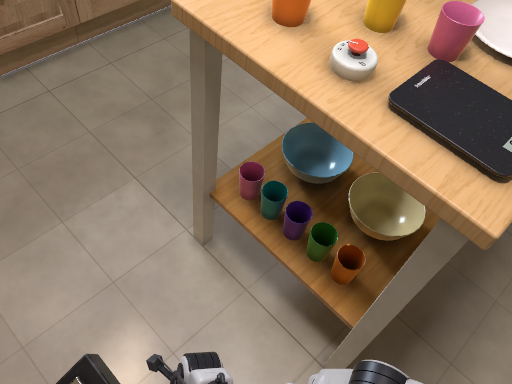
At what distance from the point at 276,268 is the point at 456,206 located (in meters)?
0.970

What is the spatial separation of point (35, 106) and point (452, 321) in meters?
1.789

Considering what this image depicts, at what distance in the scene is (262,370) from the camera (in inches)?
52.88

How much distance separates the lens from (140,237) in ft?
5.127

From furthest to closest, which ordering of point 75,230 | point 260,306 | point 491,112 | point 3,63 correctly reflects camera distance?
point 3,63 → point 75,230 → point 260,306 → point 491,112

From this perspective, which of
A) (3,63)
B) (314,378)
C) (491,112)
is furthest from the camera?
(3,63)

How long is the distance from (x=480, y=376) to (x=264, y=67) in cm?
121.4

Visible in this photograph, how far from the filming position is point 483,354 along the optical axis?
1441mm

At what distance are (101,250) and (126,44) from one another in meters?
1.116

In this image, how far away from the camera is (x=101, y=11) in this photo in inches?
79.42

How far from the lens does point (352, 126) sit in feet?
2.300

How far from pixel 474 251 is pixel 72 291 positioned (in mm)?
1411

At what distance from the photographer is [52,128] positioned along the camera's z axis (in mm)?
1811

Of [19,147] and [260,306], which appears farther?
[19,147]

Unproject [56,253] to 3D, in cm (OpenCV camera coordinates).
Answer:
(-66.1, 20.4, 149.6)

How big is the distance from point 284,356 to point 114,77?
1401 millimetres

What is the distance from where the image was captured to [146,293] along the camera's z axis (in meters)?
1.447

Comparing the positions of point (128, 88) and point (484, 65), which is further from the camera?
point (128, 88)

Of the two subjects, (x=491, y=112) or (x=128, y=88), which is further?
(x=128, y=88)

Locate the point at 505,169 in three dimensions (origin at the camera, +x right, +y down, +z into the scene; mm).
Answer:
(362, -33, 655)

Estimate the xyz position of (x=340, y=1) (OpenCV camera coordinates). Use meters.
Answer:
(0.170, -0.383, 0.909)

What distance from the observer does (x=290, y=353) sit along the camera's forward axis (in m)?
1.381

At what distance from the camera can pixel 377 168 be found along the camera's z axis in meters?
0.699
